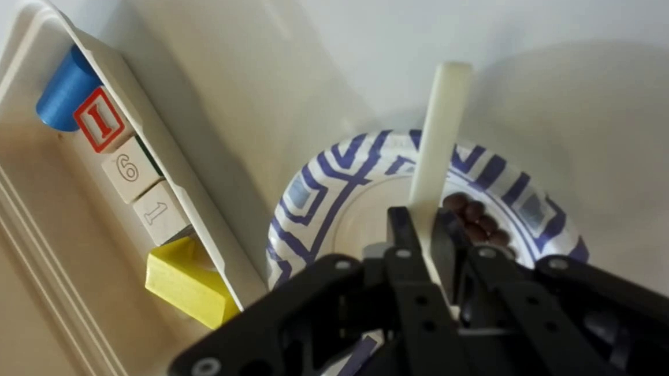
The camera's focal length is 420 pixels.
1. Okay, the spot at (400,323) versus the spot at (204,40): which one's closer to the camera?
spot at (400,323)
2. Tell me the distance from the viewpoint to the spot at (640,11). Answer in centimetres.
15.7
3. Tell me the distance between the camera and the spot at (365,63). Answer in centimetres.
20.9
